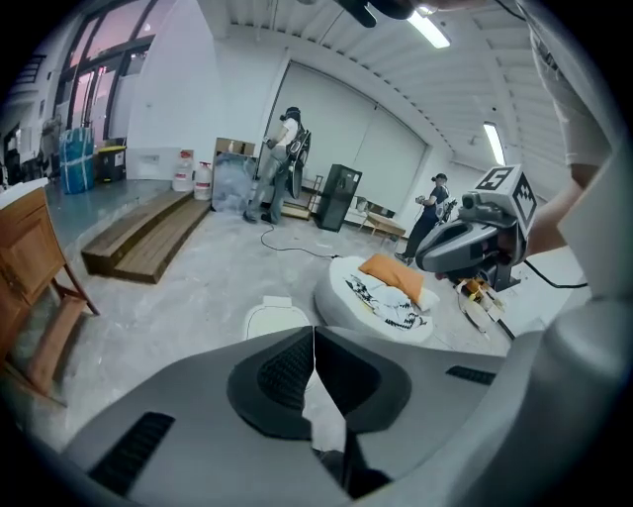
Q: Find any trash bin. Give the pixel, then the depth in m. If something is missing from the image, reply "absent".
A: (275, 319), 0.5 metres
Q: Point to the cushion bed, then give the depth in m. If something is missing from the image, reply "absent".
A: (381, 292), 1.0 metres
Q: camera distance: the spot at pixel (435, 243) less than the spot at pixel (419, 287)?
A: Yes
